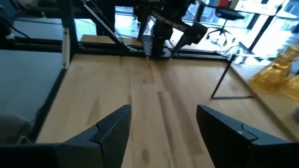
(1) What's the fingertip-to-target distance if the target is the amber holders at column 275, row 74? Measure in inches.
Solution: 15.6 inches
